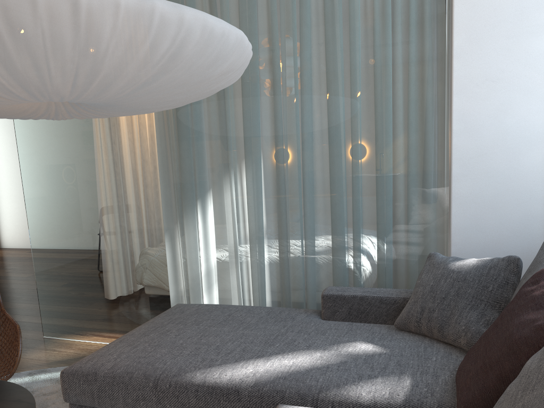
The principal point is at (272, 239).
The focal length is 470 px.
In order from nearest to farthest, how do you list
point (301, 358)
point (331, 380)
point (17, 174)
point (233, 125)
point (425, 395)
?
point (425, 395) → point (331, 380) → point (301, 358) → point (233, 125) → point (17, 174)

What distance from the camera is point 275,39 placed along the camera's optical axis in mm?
2577

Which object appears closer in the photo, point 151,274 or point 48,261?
point 151,274

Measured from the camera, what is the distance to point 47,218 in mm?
3335

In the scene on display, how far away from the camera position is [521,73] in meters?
2.22

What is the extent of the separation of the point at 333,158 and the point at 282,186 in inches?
13.1

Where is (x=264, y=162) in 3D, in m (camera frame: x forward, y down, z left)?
(2.72, -0.44, 0.04)

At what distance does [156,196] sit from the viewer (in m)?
3.00

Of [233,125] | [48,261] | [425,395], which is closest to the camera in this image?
[425,395]

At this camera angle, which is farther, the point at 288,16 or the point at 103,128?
the point at 103,128

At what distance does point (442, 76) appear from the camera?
2.33 meters

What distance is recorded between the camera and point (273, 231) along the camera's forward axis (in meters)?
2.77

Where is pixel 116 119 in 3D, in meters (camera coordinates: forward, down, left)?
(3.01, -0.77, 1.00)

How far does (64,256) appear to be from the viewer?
3.34 metres

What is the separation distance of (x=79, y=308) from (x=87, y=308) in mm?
72

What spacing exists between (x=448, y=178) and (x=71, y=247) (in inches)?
98.7

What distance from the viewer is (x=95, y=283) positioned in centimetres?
329

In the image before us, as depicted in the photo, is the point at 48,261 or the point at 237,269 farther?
the point at 48,261

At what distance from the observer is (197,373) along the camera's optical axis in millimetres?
1820

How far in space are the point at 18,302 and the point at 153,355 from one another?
127 inches

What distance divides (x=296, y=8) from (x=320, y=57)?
287mm

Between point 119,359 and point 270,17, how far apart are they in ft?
6.31

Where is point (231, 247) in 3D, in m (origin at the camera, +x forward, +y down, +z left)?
(2.89, 0.05, 0.25)
